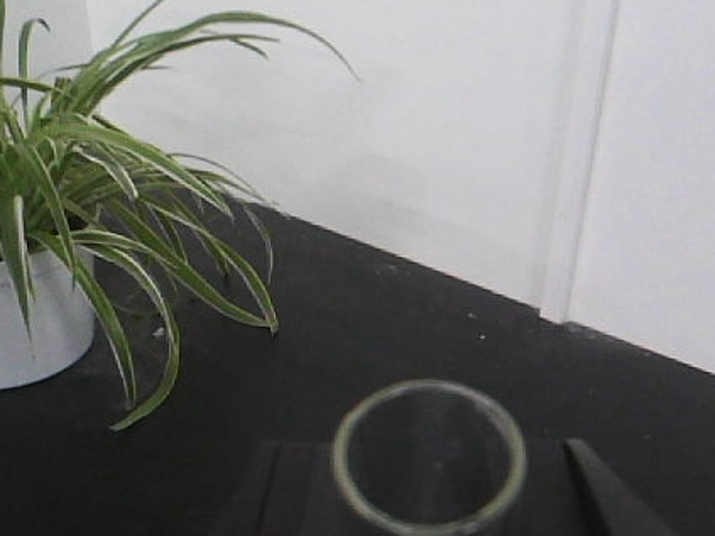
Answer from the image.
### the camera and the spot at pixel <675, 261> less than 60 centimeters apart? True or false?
false

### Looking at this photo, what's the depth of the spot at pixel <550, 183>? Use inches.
32.1 inches

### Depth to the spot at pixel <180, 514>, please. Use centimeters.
62.0 centimeters

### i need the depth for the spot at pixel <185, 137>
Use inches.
44.9 inches

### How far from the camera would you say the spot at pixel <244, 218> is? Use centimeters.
105.1 centimeters

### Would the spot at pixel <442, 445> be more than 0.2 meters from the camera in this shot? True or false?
false

